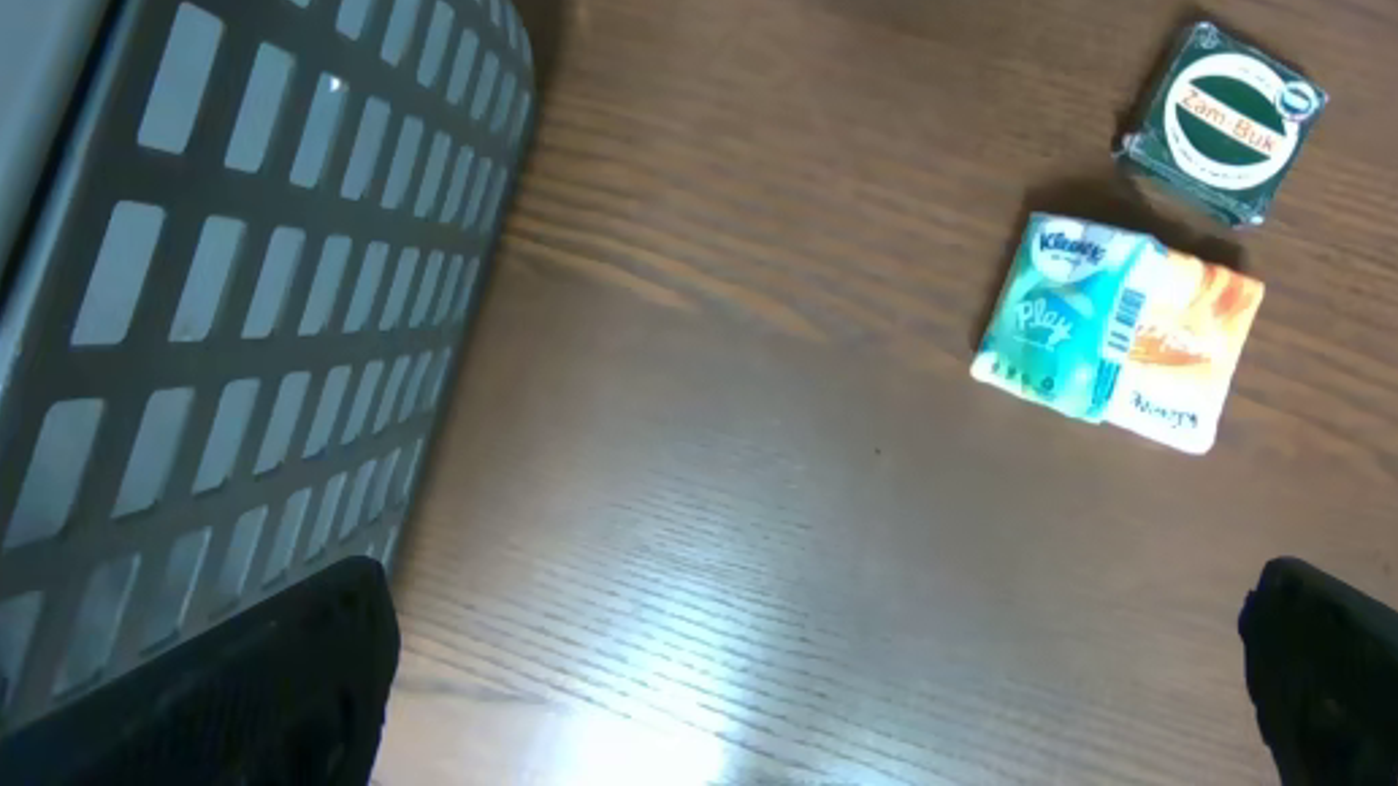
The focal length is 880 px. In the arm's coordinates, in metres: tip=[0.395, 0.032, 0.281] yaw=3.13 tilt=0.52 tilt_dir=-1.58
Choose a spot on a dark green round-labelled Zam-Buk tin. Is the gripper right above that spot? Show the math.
Dark green round-labelled Zam-Buk tin: at (1234, 107)
Spot straight below the gripper: (810, 421)
Offset right in the image ≈ 0.172 m
Offset up in the image ≈ 0.133 m
Image right, in the arm's axes = (cos(yaw), sin(yaw)) = (cos(3.13), sin(3.13)) = (-1.000, 0.012)
Image up, in the arm's axes = (-sin(yaw), cos(yaw)) = (-0.012, -1.000)
Move = offset right × image right + offset up × image up = 0.172 × (-1.000, 0.012) + 0.133 × (-0.012, -1.000) = (-0.174, -0.131) m
New position = tip + move = (0.395, 0.032) + (-0.174, -0.131) = (0.221, -0.099) m
Distance to move = √((-0.174)² + (-0.131)²) = 0.218 m
Lined up (within 0.02 m)? 0.218 ≥ 0.02, so no
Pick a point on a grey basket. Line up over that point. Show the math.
Grey basket: at (218, 218)
Spot straight below the gripper: (810, 421)
Offset right in the image ≈ -0.121 m
Offset up in the image ≈ 0.055 m
Image right, in the arm's axes = (cos(yaw), sin(yaw)) = (cos(3.13), sin(3.13)) = (-1.000, 0.012)
Image up, in the arm's axes = (-sin(yaw), cos(yaw)) = (-0.012, -1.000)
Move = offset right × image right + offset up × image up = -0.121 × (-1.000, 0.012) + 0.055 × (-0.012, -1.000) = (0.120, -0.056) m
New position = tip + move = (0.395, 0.032) + (0.120, -0.056) = (0.515, -0.024) m
Distance to move = √(0.120² + (-0.056)²) = 0.132 m
Lined up before the move (within 0.02 m)? 0.132 ≥ 0.02, so no
